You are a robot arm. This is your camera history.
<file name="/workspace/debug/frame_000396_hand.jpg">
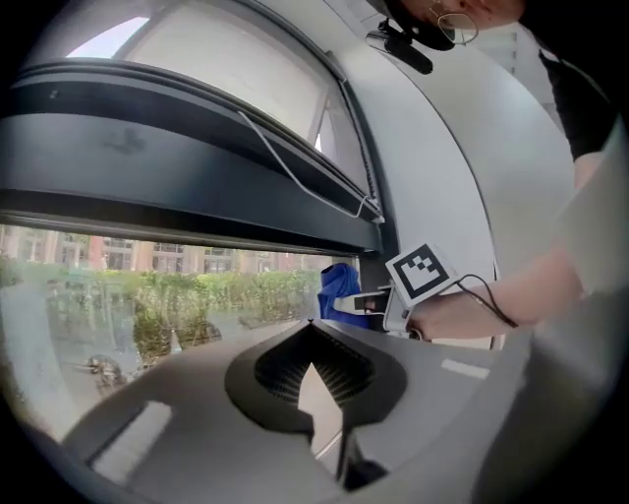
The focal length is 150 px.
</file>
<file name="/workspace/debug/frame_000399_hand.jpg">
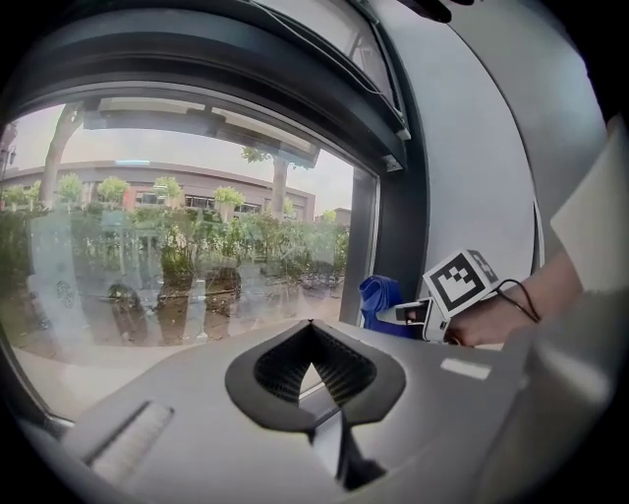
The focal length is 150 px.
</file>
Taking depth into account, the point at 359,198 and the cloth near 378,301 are 26.8 centimetres apart.
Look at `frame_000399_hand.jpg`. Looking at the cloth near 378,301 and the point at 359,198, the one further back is the point at 359,198.
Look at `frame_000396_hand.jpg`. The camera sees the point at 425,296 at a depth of 13.4 centimetres.
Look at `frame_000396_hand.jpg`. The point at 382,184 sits 40.8 centimetres from the camera.
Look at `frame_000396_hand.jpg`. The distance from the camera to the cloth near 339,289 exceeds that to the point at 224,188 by 14.2 centimetres.
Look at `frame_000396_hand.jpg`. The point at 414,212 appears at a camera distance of 37.1 centimetres.
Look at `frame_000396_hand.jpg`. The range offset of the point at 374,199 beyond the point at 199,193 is 27.5 centimetres.
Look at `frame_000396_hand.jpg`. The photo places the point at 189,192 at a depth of 8.6 centimetres.
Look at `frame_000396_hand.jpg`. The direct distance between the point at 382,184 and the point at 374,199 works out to 9.3 centimetres.
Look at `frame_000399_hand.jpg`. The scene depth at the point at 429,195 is 28.8 centimetres.
